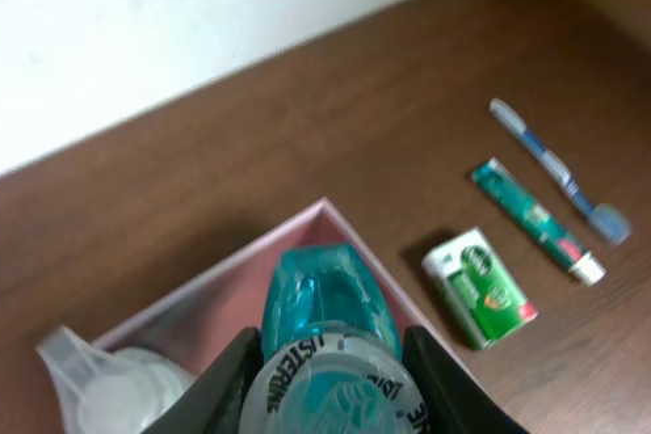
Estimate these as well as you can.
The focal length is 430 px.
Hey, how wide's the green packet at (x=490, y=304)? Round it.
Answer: Something like 6 cm.
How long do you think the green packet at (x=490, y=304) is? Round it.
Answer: It's 9 cm long.
